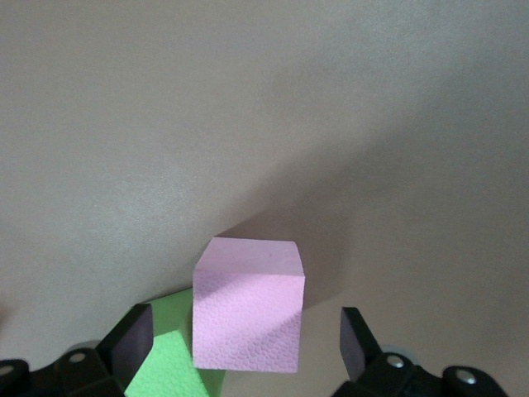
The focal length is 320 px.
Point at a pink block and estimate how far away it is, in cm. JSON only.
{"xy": [249, 281], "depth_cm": 17.2}
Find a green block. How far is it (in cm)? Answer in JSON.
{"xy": [168, 374], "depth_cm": 18.9}
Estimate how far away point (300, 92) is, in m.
0.212
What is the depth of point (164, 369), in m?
0.188
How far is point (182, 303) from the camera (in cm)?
21.8
